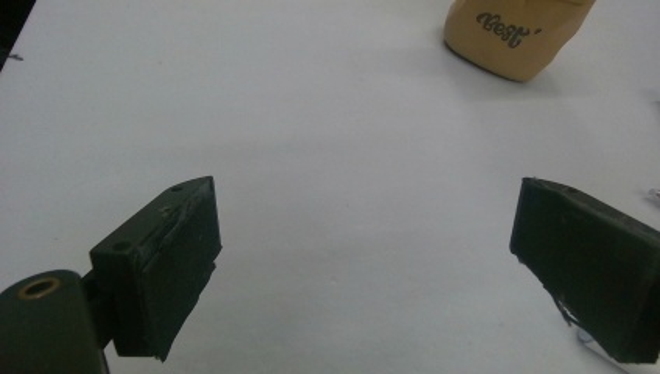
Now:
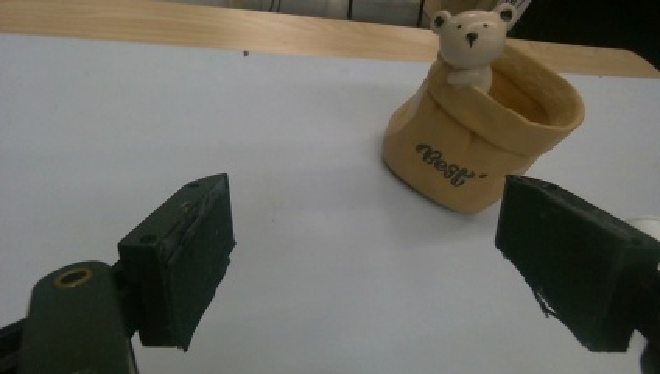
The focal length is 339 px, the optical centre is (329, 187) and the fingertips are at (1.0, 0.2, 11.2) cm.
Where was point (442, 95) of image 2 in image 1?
out of view
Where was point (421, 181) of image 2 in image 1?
[480, 52]
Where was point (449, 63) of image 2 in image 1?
out of view
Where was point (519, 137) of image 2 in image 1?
out of view
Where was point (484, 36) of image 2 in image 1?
out of view
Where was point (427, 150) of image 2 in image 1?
[486, 17]
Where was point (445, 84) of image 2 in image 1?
out of view
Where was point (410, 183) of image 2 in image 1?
[470, 56]
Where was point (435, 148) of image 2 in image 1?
[494, 13]
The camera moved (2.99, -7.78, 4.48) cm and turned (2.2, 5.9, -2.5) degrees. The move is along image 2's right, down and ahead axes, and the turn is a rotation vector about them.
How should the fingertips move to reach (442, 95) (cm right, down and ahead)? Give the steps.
Same point in image 1: out of view, so can't triangulate
Estimated depth ≈ 17.0 cm
Right of the camera = (x - centre x) · depth / focal length = (442 - 329) · 17.0 / 339 = 5.7 cm
Down from the camera = (y - centre y) · depth / focal length = (95 - 187) · 17.0 / 339 = -4.6 cm
From the fingertips = (right, down, depth) - fingertips = (5.7, -4.6, 17.0) - (1.0, 0.2, 11.2) = (4.7, -4.8, 5.8) cm
Between the fingers? no
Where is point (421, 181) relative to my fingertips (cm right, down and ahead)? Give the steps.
Same point in image 1: (480, 52)
Lens distortion: small
With the camera's turn undone = (480, 52) rotated by (-2.2, -5.9, 2.5) degrees = (443, 77)
Shift in y = 77 - 181 = -104 px
Pixels from centre = 77 - 187 = -110 px
Depth = (focal length · move down - pixels from centre · move ahead) / shift = (339 · (-7.78) - (-110) · 4.48) / (-104) = (-2637.42 - (-492.8)) / (-104) = -2144.62 / (-104) = 20.6 cm
Right of the camera = (x - centre x) · depth / focal length = (421 - 329) · 20.6 / 339 = 5.6 cm
Down from the camera = (y - centre y) · depth / focal length = (181 - 187) · 20.6 / 339 = -0.4 cm
From the fingertips = (right, down, depth) - fingertips = (5.6, -0.4, 20.6) - (1.0, 0.2, 11.2) = (4.6, -0.6, 9.4) cm
Between the fingers? no
